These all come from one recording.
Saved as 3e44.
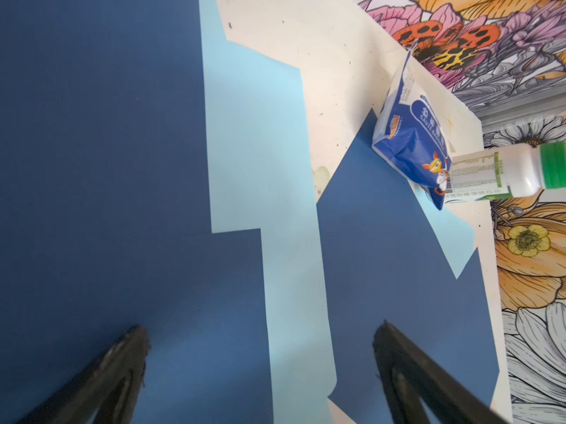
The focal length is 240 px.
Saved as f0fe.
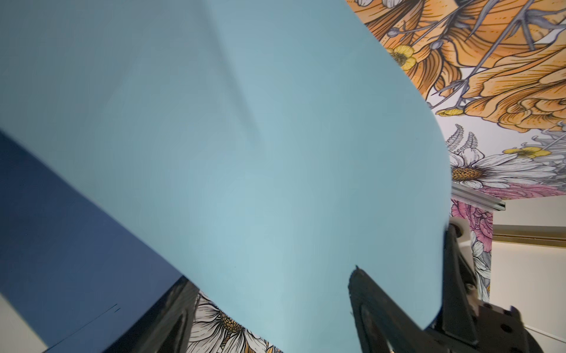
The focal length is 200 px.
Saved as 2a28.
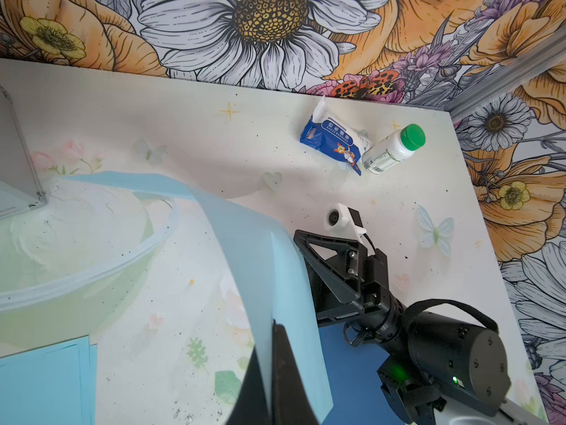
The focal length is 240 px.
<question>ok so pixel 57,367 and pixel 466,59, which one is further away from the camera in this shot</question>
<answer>Pixel 466,59.</answer>
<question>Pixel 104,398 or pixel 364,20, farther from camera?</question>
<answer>Pixel 364,20.</answer>
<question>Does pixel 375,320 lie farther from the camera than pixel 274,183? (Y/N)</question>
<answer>N.</answer>
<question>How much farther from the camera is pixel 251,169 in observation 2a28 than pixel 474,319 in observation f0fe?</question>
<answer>23.6 centimetres.</answer>
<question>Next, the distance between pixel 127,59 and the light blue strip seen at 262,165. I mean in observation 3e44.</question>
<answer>7.9 centimetres.</answer>
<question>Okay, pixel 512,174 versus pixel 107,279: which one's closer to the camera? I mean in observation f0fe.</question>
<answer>Pixel 107,279.</answer>
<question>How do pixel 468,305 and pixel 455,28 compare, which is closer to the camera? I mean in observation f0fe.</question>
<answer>Pixel 468,305.</answer>
